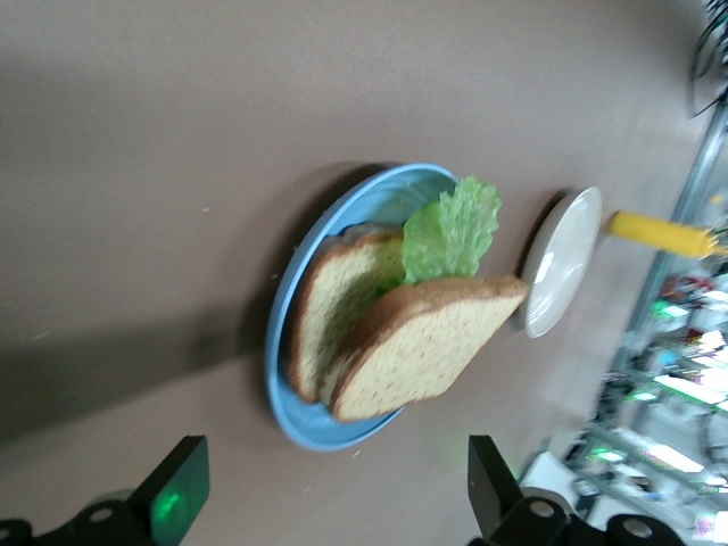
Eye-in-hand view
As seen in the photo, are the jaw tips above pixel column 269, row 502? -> Yes.
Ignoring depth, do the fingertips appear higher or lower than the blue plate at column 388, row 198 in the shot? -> In the shot, the fingertips appear lower than the blue plate at column 388, row 198.
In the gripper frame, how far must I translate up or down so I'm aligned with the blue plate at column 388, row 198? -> Shift 10.2 cm up.
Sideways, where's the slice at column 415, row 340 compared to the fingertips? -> Around 3.8 cm to the right.
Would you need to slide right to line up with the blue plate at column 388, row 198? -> yes
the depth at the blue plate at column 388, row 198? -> Roughly 28.2 cm from the viewpoint.
